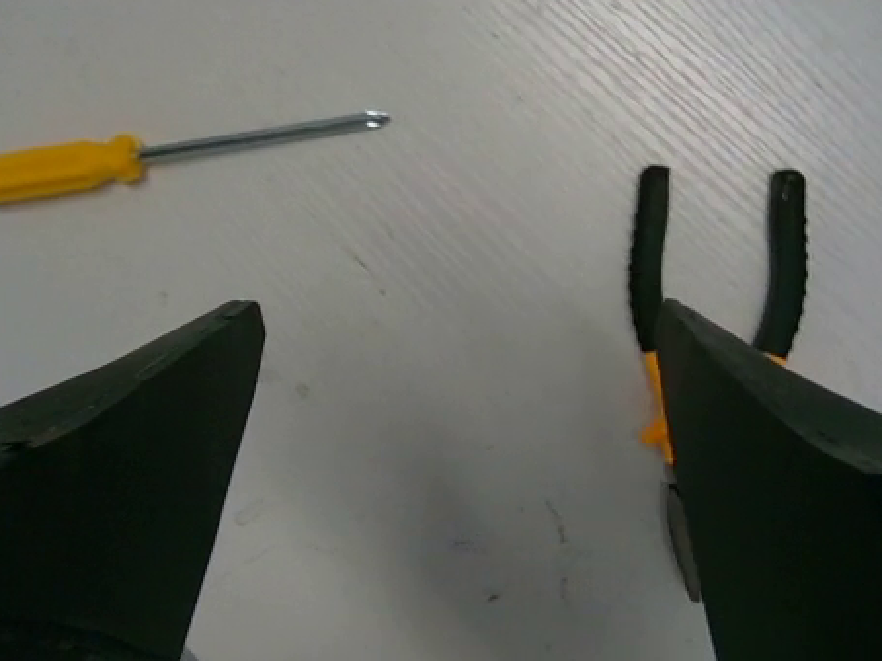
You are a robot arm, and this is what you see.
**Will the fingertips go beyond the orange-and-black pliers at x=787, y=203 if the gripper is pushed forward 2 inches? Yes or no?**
No.

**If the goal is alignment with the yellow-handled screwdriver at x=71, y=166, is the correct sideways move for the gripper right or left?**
left

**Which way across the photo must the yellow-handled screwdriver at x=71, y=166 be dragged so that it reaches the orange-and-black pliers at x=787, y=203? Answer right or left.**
right

